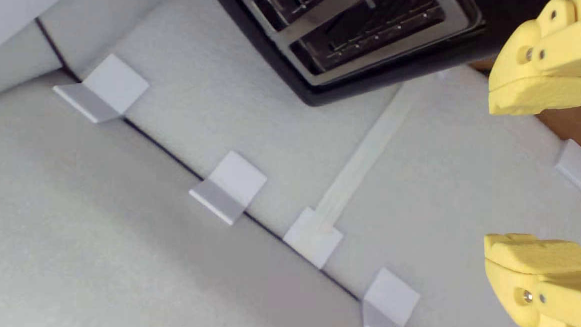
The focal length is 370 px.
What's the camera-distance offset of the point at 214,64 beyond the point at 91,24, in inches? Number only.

3.3

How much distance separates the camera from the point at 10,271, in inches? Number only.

12.7

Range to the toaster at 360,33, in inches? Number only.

19.0

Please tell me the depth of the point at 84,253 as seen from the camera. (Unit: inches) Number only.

14.3

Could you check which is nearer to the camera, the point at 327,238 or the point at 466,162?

point at 327,238

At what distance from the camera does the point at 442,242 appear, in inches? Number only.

22.7

